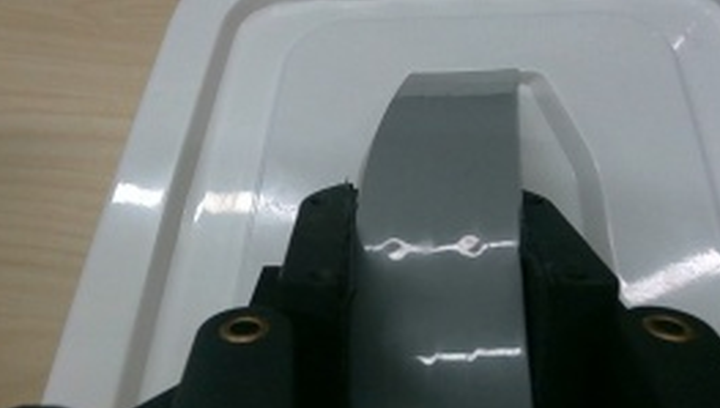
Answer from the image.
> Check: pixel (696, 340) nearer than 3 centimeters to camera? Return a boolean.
false
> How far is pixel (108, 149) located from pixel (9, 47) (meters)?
0.094
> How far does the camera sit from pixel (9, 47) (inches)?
11.8
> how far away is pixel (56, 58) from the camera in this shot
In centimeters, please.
29.2
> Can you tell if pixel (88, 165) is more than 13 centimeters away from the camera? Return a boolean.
true
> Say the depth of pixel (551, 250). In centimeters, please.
8.8
